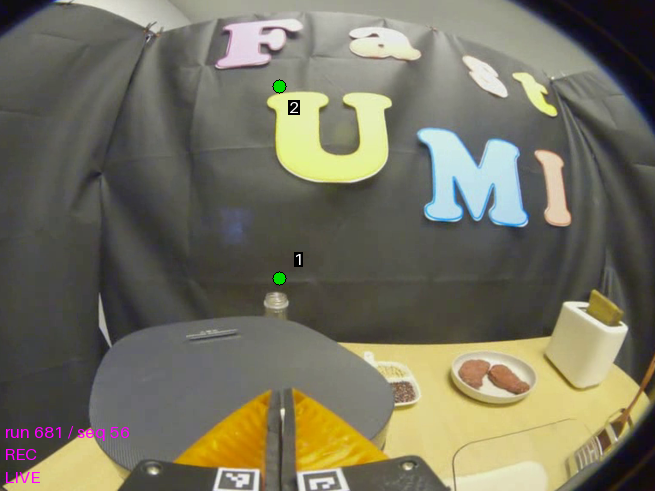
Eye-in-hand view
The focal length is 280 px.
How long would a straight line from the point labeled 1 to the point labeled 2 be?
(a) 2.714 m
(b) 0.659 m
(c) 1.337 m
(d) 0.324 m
b
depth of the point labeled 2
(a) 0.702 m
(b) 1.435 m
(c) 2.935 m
a
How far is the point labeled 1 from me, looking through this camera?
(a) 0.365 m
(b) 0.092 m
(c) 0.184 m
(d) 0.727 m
d
